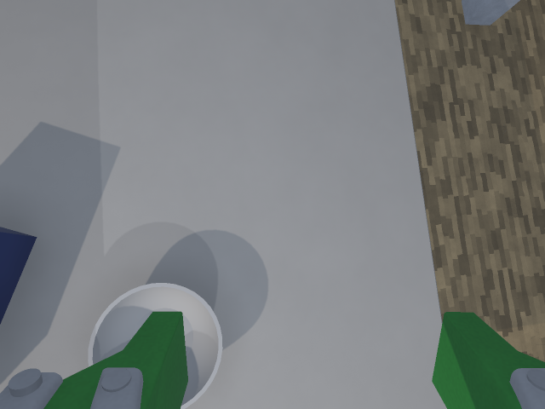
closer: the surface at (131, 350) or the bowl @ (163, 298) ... the surface at (131, 350)
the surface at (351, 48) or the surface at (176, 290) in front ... the surface at (176, 290)
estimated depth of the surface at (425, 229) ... 355 millimetres
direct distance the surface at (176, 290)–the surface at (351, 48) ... 291 millimetres
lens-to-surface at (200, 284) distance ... 308 millimetres
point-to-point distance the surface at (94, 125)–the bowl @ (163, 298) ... 161 millimetres
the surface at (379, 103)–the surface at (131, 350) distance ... 353 millimetres
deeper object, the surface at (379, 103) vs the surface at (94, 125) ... the surface at (379, 103)
